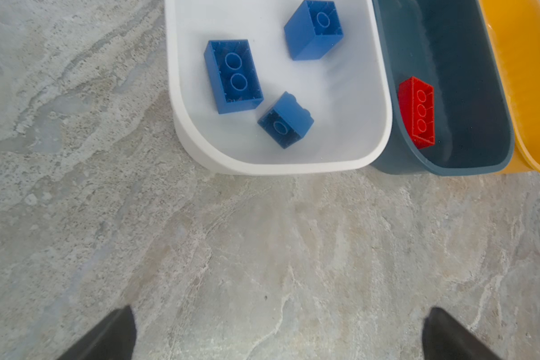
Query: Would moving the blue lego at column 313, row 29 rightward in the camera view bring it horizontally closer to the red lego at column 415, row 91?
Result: Yes
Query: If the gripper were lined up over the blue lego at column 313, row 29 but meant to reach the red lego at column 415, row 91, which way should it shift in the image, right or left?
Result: Right
